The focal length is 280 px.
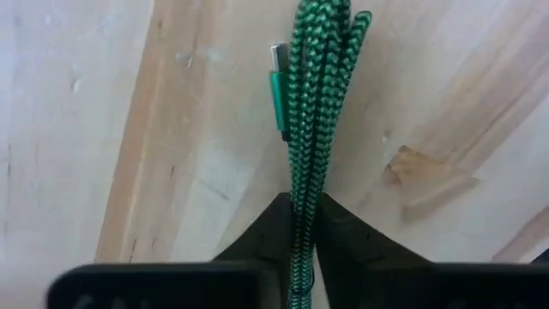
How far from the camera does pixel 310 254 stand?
10.1cm

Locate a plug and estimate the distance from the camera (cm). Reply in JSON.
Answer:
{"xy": [280, 81], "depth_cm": 8.2}

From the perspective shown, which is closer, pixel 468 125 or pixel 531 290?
pixel 531 290

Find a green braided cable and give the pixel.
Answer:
(322, 77)

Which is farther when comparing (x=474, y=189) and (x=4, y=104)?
(x=474, y=189)

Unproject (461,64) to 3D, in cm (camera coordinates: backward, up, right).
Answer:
(-8.7, 2.9, 5.8)

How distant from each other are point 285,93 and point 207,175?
0.126 feet

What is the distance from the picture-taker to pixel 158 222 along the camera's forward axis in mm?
102

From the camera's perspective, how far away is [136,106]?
0.272ft

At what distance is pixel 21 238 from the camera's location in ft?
0.326

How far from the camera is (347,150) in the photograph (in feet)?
0.316

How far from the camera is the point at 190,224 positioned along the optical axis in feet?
0.340

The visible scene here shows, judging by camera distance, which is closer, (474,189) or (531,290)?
(531,290)

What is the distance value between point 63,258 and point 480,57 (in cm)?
16.3

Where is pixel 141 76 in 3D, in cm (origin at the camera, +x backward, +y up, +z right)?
(-7.9, 2.3, -3.9)

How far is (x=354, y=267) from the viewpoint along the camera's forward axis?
62 mm

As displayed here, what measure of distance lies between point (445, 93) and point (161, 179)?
3.89 inches

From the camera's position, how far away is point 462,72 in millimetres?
88

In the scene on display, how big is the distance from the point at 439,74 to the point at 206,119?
2.95 inches
